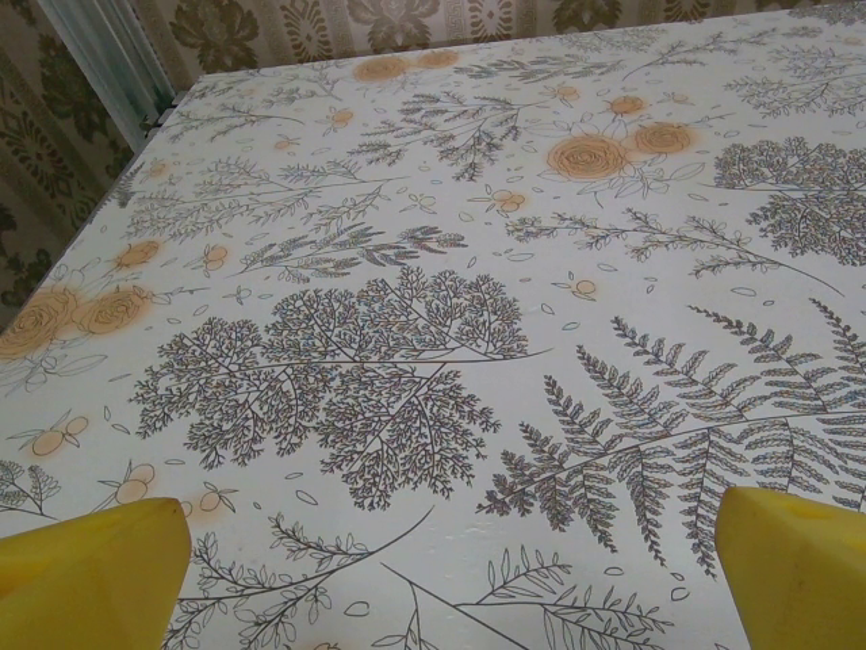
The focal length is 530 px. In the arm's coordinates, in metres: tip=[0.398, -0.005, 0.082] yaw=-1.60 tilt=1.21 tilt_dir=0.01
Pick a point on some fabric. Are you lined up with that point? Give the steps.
Fabric: at (449, 325)
Going straight down, the gripper lands at: (477, 617)
Error right in the image ≈ -0.005 m
Error up in the image ≈ 0.103 m
Image right, in the arm's axes = (cos(yaw), sin(yaw)) = (cos(-1.60), sin(-1.60)) = (-0.029, -1.000)
Image up, in the arm's axes = (-sin(yaw), cos(yaw)) = (1.000, -0.029)
Move = error right * image right + error up * image up = -0.005 * (-0.029, -1.000) + 0.103 * (1.000, -0.029) = (0.103, 0.002) m
Target = tip + move = (0.398, -0.005) + (0.103, 0.002) = (0.501, -0.003) m
Distance to move = sqrt(0.103^2 + 0.002^2) = 0.103 m
Lined up (within 0.02 m)? 0.103 >= 0.02, so no
